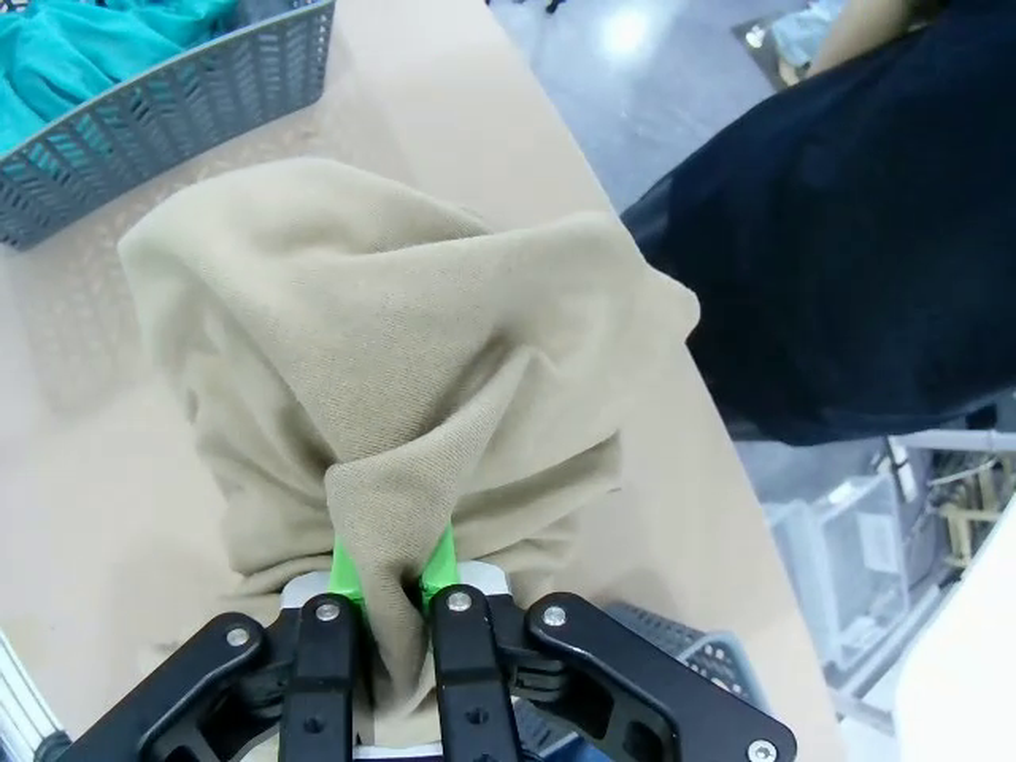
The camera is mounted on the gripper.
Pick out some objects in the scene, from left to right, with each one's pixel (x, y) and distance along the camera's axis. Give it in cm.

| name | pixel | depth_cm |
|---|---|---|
| gray plastic basket | [272, 65] | 30.0 |
| gray plastic basket | [716, 656] | 31.8 |
| clear plastic bin | [842, 553] | 148.1 |

